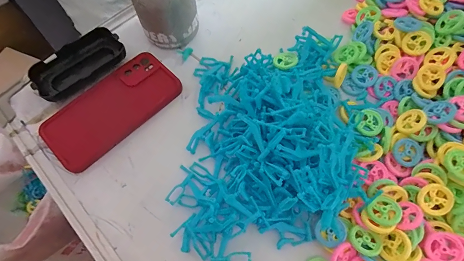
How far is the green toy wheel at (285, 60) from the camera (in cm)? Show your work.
Edges: (272, 60), (298, 60)
Actual size parallel to the image plane: about 3.2 cm
Size in the image = 298 - 272 = 26 px
Focal length: about 290 px
Depth = focal length * actual size / size in the image = 290 * 3.2 / 26 = 35.7 cm
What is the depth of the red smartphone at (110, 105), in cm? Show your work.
Edges: (53, 154), (166, 66)
Actual size parallel to the image plane: about 17.1 cm
Size in the image = sqrt((166 - 53)^2 + (154 - 66)^2) = 143 px
Depth = focal length * actual size / size in the image = 290 * 17.1 / 143 = 34.7 cm
